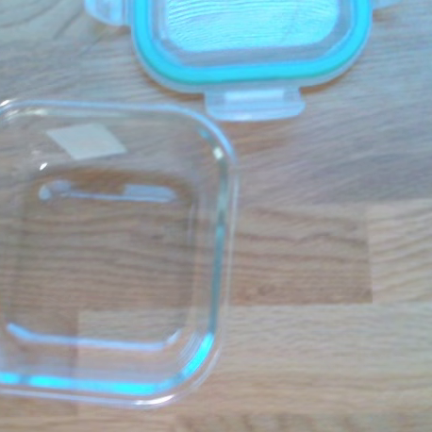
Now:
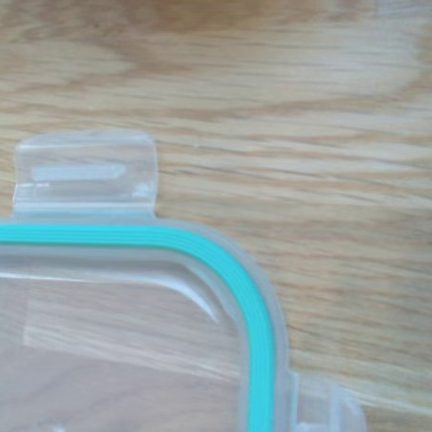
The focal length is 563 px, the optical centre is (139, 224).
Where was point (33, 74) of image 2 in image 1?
out of view
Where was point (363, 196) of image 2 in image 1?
out of view
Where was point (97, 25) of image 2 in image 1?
out of view
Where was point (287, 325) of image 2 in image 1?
out of view
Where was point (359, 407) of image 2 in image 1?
out of view
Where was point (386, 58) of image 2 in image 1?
out of view
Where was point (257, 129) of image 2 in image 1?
out of view
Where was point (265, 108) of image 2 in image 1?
out of view
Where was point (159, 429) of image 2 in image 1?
out of view
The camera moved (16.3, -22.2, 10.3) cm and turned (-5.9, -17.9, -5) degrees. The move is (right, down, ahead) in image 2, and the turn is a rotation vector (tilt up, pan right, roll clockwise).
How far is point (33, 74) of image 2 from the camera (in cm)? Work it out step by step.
Same point in image 1: out of view, so can't triangulate
Estimated depth ≈ 19.4 cm
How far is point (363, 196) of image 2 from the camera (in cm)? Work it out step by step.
Same point in image 1: out of view, so can't triangulate
Estimated depth ≈ 15.1 cm
